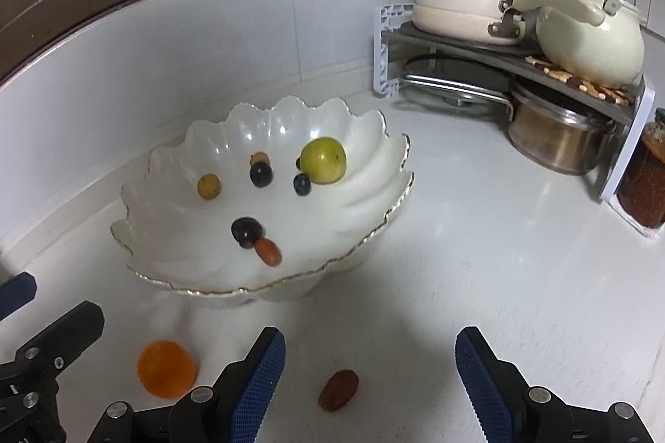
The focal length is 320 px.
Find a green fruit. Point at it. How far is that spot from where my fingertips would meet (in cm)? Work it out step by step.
Where the fingertips would meet: pixel (373, 332), depth ≈ 12.9 cm
Green fruit: pixel (324, 155), depth ≈ 30.2 cm
Ahead = object depth − fingertip depth = 30.2 − 12.9 = 17.3 cm
Right of the fingertips ≈ -4.7 cm
Down from the fingertips ≈ -12.5 cm
Straight-line distance = √(ahead² + right² + down²) = √(17.3² + (-4.7)² + (-12.5)²) = 21.9 cm
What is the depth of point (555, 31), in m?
0.270
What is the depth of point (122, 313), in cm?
22.8
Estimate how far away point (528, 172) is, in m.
0.368
